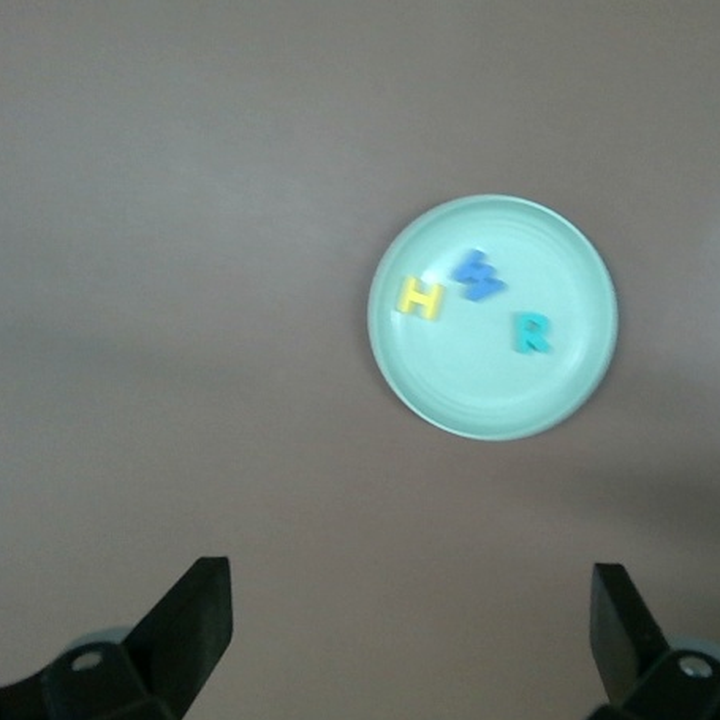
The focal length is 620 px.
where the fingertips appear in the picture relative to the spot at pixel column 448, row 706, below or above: above
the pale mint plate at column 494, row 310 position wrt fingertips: right by 5cm; up by 7cm; forward by 37cm
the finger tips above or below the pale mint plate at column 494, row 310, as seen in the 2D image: below
